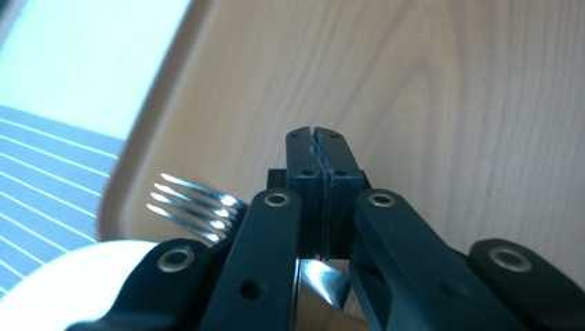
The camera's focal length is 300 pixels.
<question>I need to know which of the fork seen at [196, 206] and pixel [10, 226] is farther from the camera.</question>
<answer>pixel [10, 226]</answer>
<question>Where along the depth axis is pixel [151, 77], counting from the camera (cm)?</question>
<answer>20.4 centimetres</answer>
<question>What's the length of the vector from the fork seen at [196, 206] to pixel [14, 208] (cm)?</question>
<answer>15.8 centimetres</answer>
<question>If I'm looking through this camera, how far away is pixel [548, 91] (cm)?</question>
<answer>11.7 centimetres</answer>
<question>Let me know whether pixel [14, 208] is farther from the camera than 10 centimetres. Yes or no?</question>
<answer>yes</answer>
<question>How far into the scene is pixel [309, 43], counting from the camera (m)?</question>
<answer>0.162 metres</answer>
